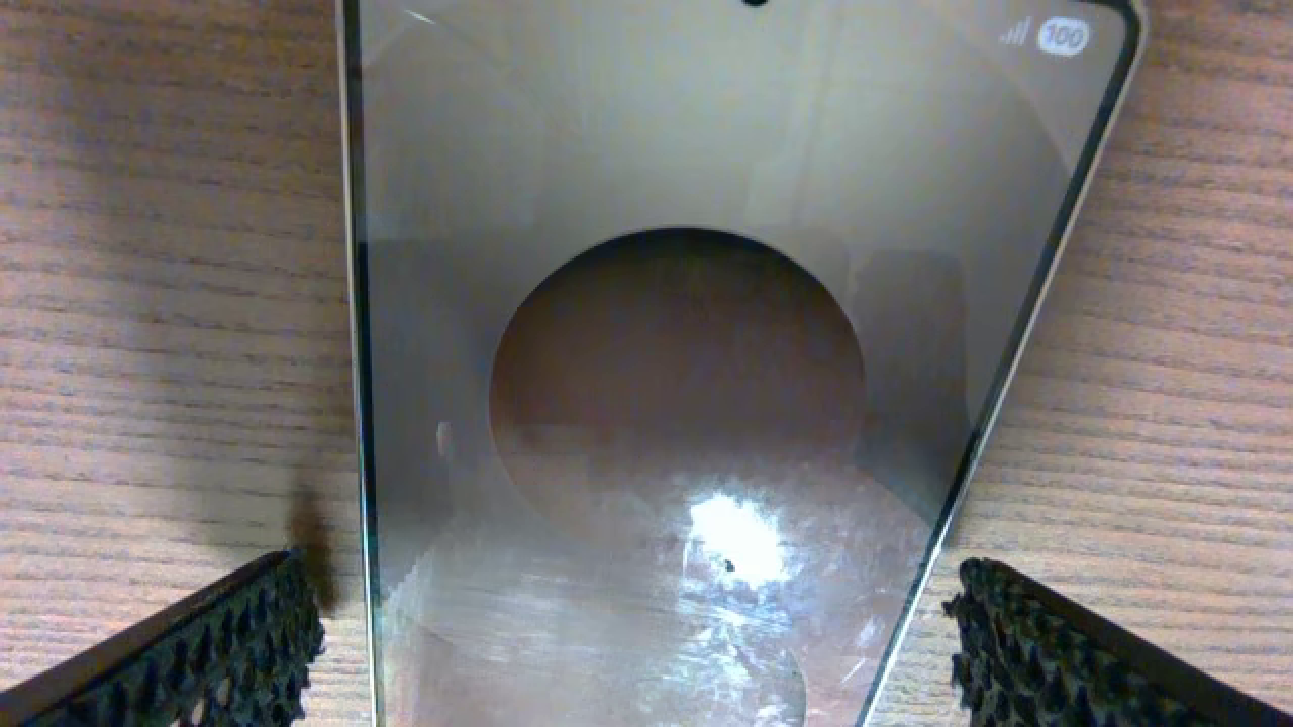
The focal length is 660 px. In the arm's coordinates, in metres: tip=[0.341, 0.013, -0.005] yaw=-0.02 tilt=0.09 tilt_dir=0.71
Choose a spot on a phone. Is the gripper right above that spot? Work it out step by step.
Phone: pixel (712, 211)
Where the gripper would land: (644, 587)
Offset right in the picture ≈ 0.008 m
Offset up in the picture ≈ 0.055 m
Picture right, in the arm's axes = (cos(yaw), sin(yaw)) = (cos(-0.02), sin(-0.02)) = (1.000, -0.020)
Picture up, in the arm's axes = (-sin(yaw), cos(yaw)) = (0.020, 1.000)
Move = offset right × picture right + offset up × picture up = 0.008 × (1.000, -0.020) + 0.055 × (0.020, 1.000) = (0.009, 0.055) m
Target = tip + move = (0.341, 0.013) + (0.009, 0.055) = (0.350, 0.068) m
Distance to move = √(0.009² + 0.055²) = 0.056 m
Lined up (within 0.02 m)? 0.056 ≥ 0.02, so no
